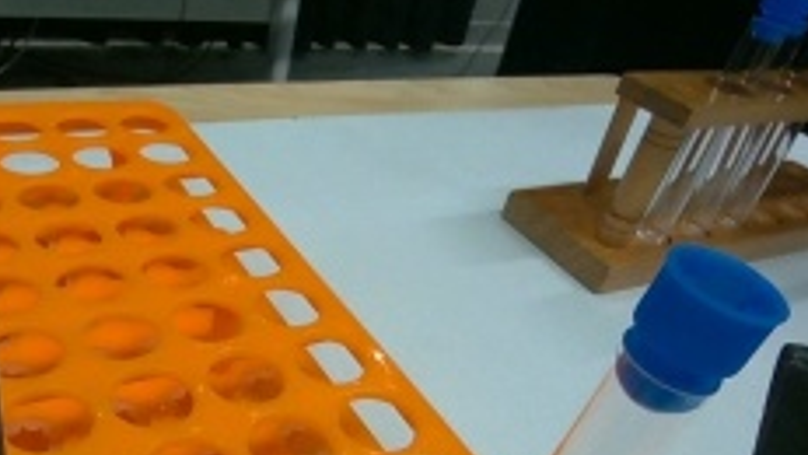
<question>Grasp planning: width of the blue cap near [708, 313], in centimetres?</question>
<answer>It measures about 1.5 cm.</answer>
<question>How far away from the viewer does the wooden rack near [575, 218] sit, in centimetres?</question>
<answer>34.8 cm.</answer>
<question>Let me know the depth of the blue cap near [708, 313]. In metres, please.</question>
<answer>It's about 0.093 m away.</answer>
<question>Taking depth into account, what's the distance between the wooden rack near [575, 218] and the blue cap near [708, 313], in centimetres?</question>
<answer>About 27.1 cm.</answer>
